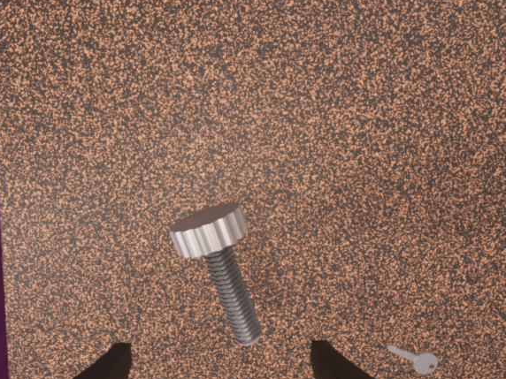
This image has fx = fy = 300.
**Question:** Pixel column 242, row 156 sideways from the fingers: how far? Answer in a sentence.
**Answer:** Compared with the fingertips, pixel column 242, row 156 sits off to the side by 1.5 cm right.

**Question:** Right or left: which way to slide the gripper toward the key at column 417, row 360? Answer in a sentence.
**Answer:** To grasp the key at column 417, row 360, the jaws have to slide right.

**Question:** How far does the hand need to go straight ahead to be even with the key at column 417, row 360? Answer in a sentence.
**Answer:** The approach depth from the fingertips to the key at column 417, row 360 is about 8.3 cm.

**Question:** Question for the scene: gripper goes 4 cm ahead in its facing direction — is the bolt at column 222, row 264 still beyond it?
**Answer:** yep

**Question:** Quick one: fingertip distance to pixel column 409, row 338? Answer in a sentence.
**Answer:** From the end effector fingertips to pixel column 409, row 338 it is 17.8 cm.

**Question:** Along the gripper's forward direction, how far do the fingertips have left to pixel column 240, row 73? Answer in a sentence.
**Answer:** The axial distance from the jaws to pixel column 240, row 73 is 8.7 cm.

